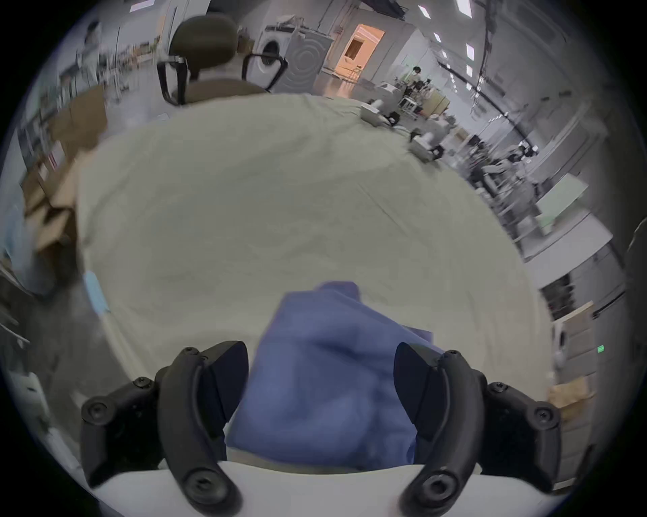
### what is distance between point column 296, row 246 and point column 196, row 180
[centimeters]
17

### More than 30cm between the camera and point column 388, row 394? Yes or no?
no

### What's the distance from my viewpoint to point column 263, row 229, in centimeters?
21

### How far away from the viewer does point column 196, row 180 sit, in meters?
0.21

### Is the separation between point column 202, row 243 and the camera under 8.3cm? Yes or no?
no

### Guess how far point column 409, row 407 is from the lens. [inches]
3

